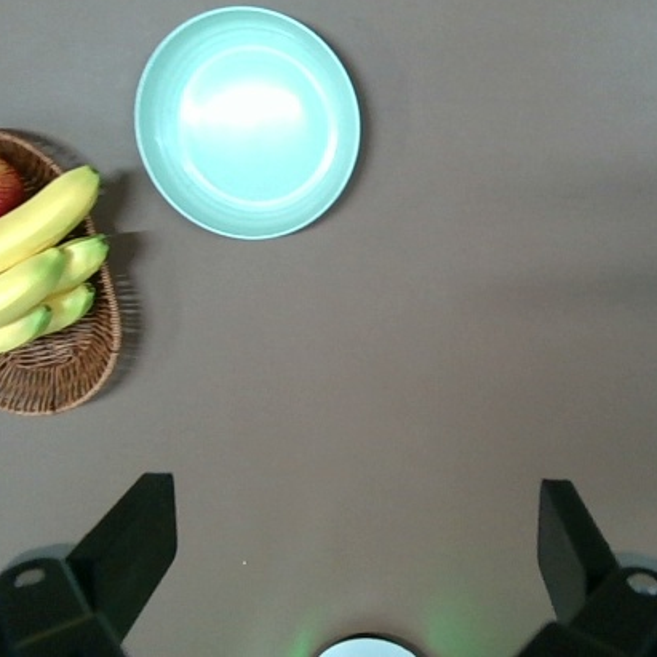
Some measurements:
how wide is the plate at pixel [248, 106], more than 40 centimetres?
No.
Camera distance of the brown wicker basket at pixel [56, 373]? (in cm)
Approximately 62.1 centimetres.
How much distance separates the camera from the plate at pixel [248, 106]? (in cm)
Approximately 55.2 centimetres.
